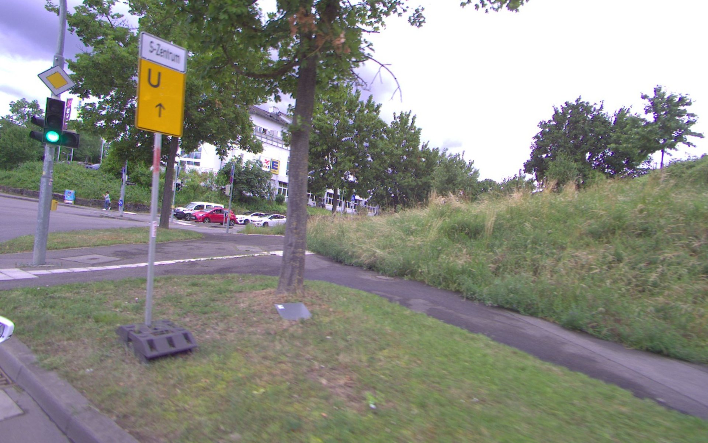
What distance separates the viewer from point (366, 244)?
13030 millimetres

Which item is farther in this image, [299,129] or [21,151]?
[21,151]

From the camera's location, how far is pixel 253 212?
44506 millimetres

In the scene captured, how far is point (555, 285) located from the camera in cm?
705

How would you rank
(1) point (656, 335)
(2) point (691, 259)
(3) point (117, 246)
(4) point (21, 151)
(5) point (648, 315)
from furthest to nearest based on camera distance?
(4) point (21, 151) > (3) point (117, 246) > (2) point (691, 259) > (5) point (648, 315) > (1) point (656, 335)

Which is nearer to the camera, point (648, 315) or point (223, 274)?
point (648, 315)

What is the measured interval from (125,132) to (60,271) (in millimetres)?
9434

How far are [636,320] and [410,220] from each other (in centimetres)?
842

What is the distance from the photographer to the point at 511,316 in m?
6.54

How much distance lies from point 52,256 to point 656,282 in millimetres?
12533

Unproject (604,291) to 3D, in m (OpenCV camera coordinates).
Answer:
(4.38, 1.01, 6.40)

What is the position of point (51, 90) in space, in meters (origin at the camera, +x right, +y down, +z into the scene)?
(-5.68, -2.53, 6.79)

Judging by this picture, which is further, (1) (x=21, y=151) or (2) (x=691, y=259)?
(1) (x=21, y=151)

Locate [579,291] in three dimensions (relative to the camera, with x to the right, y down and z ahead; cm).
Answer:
(416, 107, 678)

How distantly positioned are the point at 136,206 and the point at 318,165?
1915 centimetres

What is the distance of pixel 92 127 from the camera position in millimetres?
13766

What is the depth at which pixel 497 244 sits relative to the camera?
10396 millimetres

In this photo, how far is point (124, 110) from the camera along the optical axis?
13919 millimetres

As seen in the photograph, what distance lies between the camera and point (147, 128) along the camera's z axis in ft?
10.9

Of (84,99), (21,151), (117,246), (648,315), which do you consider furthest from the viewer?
(21,151)

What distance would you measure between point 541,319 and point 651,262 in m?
3.24

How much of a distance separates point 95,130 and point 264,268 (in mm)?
10192

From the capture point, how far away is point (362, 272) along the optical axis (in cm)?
1001
